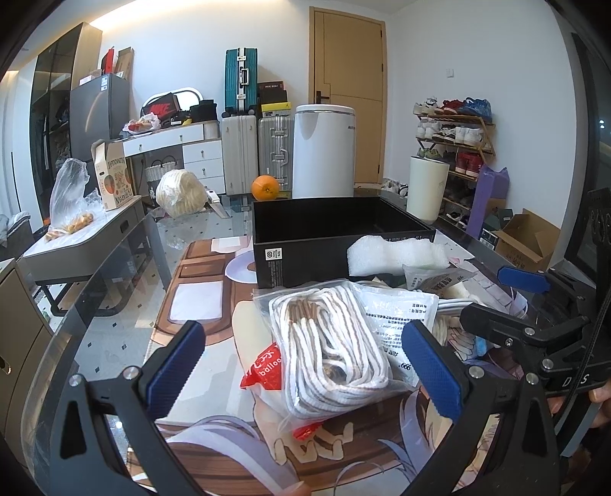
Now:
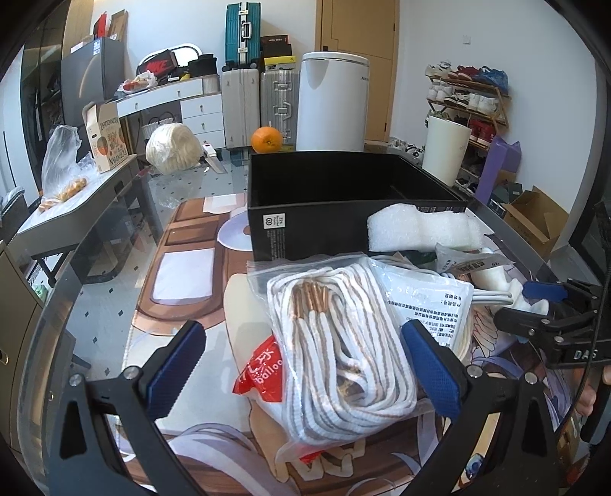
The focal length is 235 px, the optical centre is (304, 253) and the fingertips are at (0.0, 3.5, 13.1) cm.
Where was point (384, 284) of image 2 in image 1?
[362, 301]
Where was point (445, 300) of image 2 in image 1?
[413, 309]
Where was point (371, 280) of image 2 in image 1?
[350, 296]
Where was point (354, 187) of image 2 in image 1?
[342, 228]
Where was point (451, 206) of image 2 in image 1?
[420, 235]
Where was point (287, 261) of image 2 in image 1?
[284, 288]
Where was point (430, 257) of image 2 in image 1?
[404, 279]
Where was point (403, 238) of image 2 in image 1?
[372, 261]
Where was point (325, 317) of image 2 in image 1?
[313, 322]
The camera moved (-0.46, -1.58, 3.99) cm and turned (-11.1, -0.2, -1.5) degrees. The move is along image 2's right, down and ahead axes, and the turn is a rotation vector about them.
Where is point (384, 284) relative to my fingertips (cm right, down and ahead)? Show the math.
In image 1: (362, 301)
Lens distortion: small
Without the rotation = (362, 301) rotated by (11.1, 0.2, 1.5) degrees = (361, 256)
Shift in y = 256 - 284 = -28 px
Pixels from centre = 256 - 253 = 3 px
Depth = (focal length · move down - pixels from centre · move ahead) / shift = (235 · (-1.58) - 3 · 3.99) / (-28) = (-371.3 - 11.97) / (-28) = -383.27 / (-28) = 13.7 cm
Right of the camera ≈ 4.9 cm
Down from the camera ≈ 1.9 cm
From the fingertips = (right, down, depth) - fingertips = (4.9, 1.9, 13.7) - (0.0, 3.5, 13.1) = (4.9, -1.6, 0.6) cm
Between the fingers? maybe
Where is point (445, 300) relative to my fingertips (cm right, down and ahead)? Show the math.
In image 1: (413, 309)
Lens distortion: too large to triangulate
Estimated depth ≈ 11.9 cm
Right of the camera ≈ 8.3 cm
Down from the camera ≈ 2.8 cm
From the fingertips = (right, down, depth) - fingertips = (8.3, 2.8, 11.9) - (0.0, 3.5, 13.1) = (8.3, -0.7, -1.2) cm
Between the fingers? no
